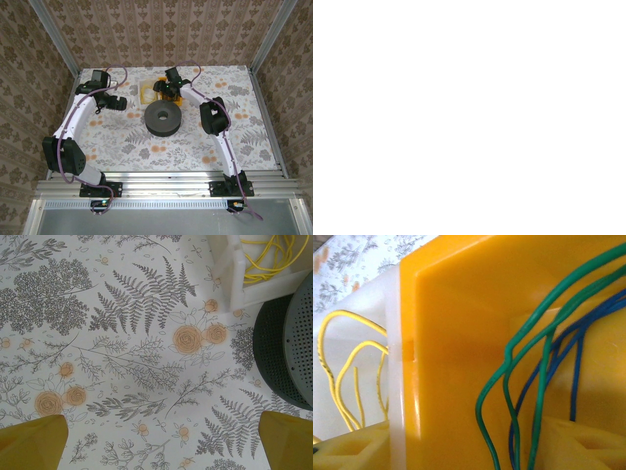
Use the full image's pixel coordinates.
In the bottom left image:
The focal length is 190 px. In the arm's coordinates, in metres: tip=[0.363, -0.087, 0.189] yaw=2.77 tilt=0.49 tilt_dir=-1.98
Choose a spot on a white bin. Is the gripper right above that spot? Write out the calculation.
White bin: pixel (228, 272)
Where the gripper would land: (158, 381)
Offset right in the image ≈ 0.087 m
Offset up in the image ≈ 0.137 m
Image right, in the arm's axes = (cos(yaw), sin(yaw)) = (cos(2.77), sin(2.77)) = (-0.932, 0.363)
Image up, in the arm's axes = (-sin(yaw), cos(yaw)) = (-0.363, -0.932)
Move = offset right × image right + offset up × image up = 0.087 × (-0.932, 0.363) + 0.137 × (-0.363, -0.932) = (-0.131, -0.096) m
Goal = tip + move = (0.363, -0.087) + (-0.131, -0.096) = (0.232, -0.183) m
Distance to move = √((-0.131)² + (-0.096)²) = 0.162 m
Lined up (within 0.02 m)? 0.162 ≥ 0.02, so no
